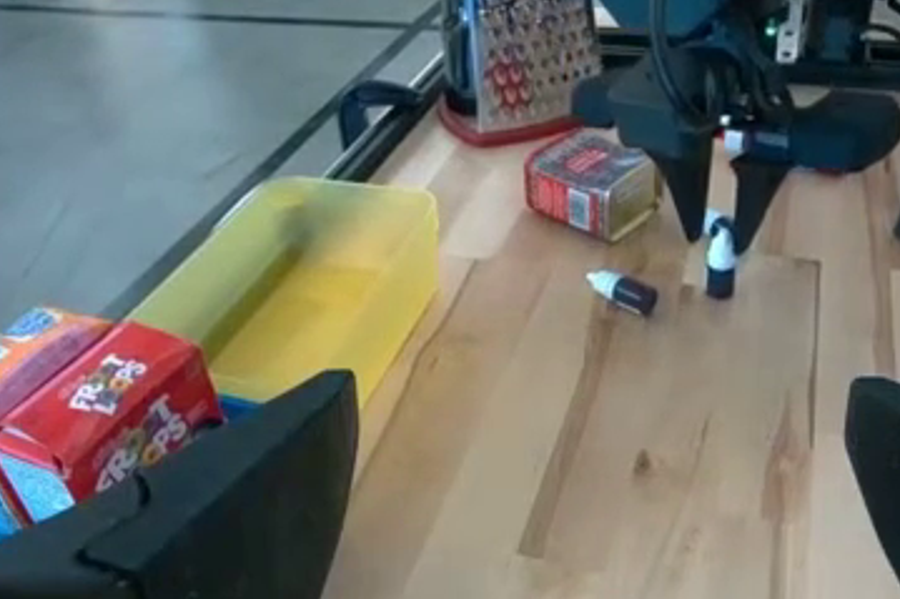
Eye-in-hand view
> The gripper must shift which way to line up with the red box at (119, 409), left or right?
left
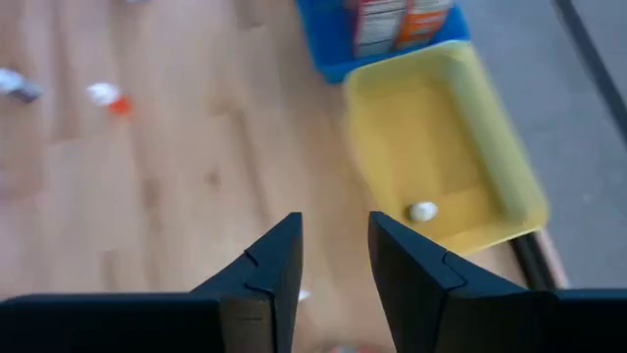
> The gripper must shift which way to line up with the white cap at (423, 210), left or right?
right
